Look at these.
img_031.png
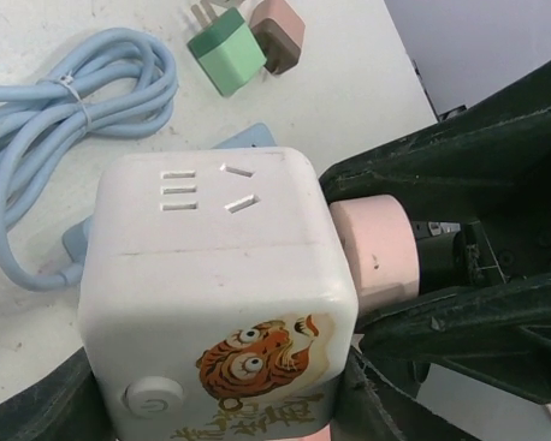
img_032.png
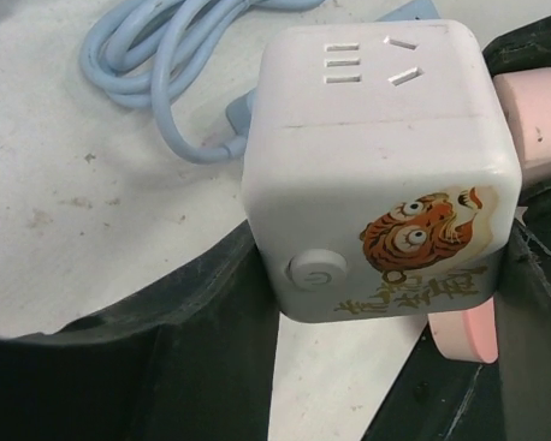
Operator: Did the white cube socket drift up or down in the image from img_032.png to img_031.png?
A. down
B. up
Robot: A
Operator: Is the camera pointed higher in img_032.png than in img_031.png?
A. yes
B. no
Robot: B
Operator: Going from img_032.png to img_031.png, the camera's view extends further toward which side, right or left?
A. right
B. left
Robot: A
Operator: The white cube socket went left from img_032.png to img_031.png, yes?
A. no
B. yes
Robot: B
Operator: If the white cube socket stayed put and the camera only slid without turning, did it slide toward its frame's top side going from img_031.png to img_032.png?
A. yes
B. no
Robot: B
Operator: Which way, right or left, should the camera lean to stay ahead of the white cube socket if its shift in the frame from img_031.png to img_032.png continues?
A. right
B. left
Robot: A
